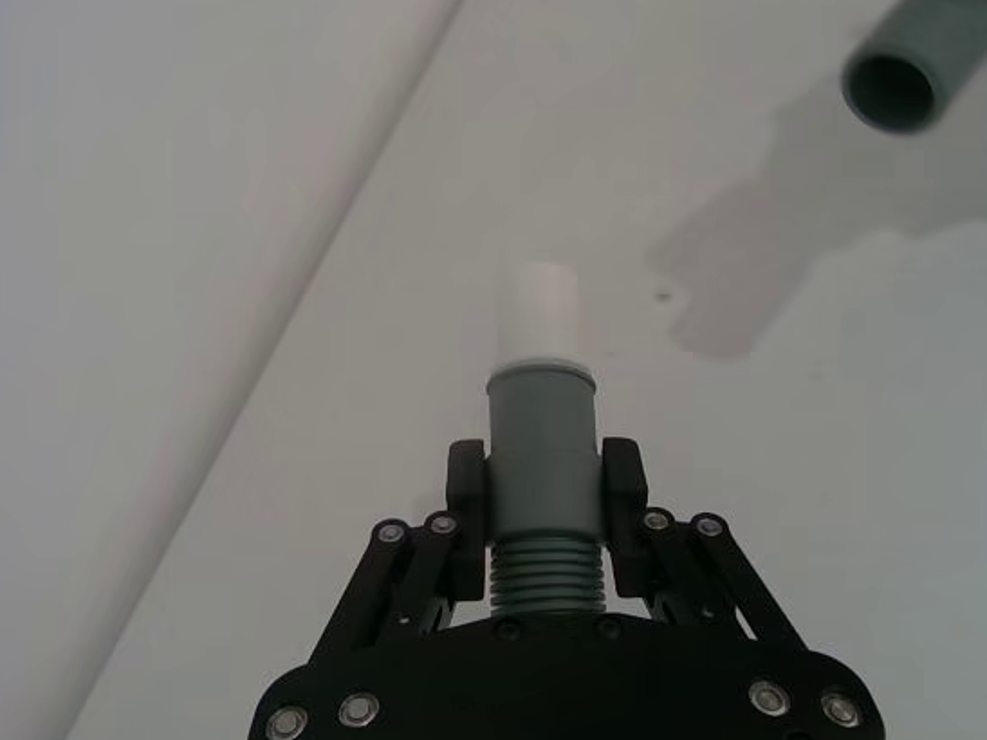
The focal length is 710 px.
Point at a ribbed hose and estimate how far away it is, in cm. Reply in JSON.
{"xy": [542, 574], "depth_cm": 13.0}
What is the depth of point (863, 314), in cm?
23.8
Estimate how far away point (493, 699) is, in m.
0.089
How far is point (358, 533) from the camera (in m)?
0.228
